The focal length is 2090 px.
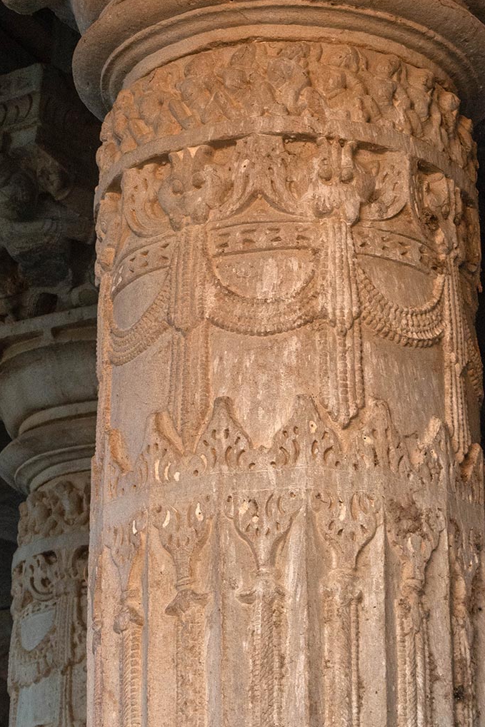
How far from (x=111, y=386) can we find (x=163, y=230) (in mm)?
317

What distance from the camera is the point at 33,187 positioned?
644 centimetres

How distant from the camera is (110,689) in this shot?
3.75 metres

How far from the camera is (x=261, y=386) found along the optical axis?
3744 millimetres

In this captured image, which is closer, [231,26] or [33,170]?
[231,26]

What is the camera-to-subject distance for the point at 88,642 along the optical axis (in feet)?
12.8

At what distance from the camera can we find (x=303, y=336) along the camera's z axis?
376cm

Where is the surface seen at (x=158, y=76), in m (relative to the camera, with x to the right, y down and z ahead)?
(-0.17, -0.57, 4.12)

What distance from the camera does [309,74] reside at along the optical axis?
3971mm

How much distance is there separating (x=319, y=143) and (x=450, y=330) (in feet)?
1.41

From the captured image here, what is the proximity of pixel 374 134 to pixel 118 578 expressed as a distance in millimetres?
958

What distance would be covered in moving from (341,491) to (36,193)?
2998 mm

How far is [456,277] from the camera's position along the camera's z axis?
4036 millimetres

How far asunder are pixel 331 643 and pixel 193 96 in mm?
1107

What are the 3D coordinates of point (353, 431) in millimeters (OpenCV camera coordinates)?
(196, 120, 3716)

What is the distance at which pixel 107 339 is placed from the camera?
4062 millimetres

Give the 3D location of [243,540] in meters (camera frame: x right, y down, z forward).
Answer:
(0.00, 0.31, 3.65)

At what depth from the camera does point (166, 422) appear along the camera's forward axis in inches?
149

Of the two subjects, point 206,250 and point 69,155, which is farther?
point 69,155

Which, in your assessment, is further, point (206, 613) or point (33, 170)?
point (33, 170)

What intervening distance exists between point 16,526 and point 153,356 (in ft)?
22.7
